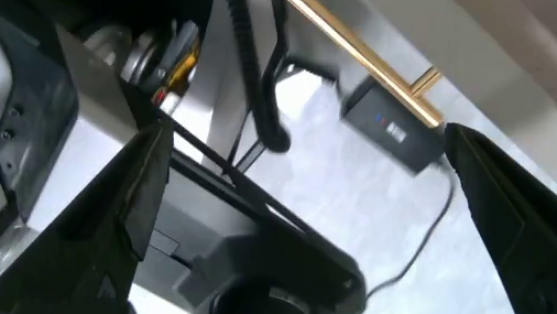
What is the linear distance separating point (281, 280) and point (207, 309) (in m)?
0.063

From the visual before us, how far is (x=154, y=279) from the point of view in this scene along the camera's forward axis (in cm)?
28.9

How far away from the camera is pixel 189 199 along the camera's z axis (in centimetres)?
25.4

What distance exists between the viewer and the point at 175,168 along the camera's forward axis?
24.7cm

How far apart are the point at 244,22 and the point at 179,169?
0.638 ft

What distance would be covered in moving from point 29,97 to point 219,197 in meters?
0.142

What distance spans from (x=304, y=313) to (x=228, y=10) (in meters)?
0.292

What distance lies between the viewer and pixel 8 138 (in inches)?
9.75

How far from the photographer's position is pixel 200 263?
279mm

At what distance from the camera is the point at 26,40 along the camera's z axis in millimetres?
226

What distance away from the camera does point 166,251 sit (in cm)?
27.7

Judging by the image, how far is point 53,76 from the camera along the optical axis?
231 millimetres

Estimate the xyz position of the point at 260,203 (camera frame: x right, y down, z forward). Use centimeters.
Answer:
(-1.3, 3.4, 26.8)

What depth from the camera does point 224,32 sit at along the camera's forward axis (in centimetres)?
38.2

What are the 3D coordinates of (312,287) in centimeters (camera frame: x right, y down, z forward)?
(2.5, 9.8, 27.5)

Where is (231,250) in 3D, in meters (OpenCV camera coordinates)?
(-0.034, 0.069, 0.268)

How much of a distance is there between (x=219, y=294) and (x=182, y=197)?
0.082 meters

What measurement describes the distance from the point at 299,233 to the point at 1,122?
220 millimetres
